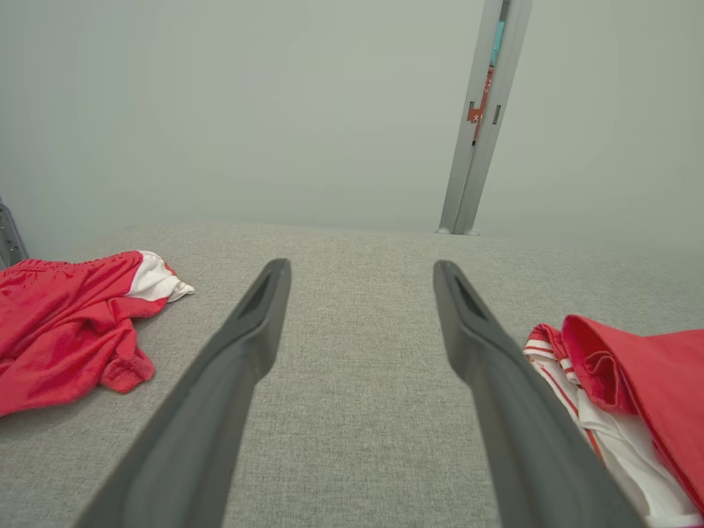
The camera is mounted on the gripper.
(1) Identify whichever of the spot at (121,72) and the spot at (601,299) lies farther from the camera.
Solution: Of the spot at (121,72) and the spot at (601,299), the one with the larger depth is the spot at (121,72).
(2) Relative to the camera, is the spot at (99,31) nearer than the spot at (163,325)?
Solution: Nope.
(3) depth check: the spot at (367,356) vs the spot at (660,215), which is farther
Solution: Of the two, the spot at (367,356) and the spot at (660,215), the farther is the spot at (660,215).
(4) How far away does the spot at (366,63) sit from the point where this was shot?
Solution: The camera sees the spot at (366,63) at a depth of 24.1 in.
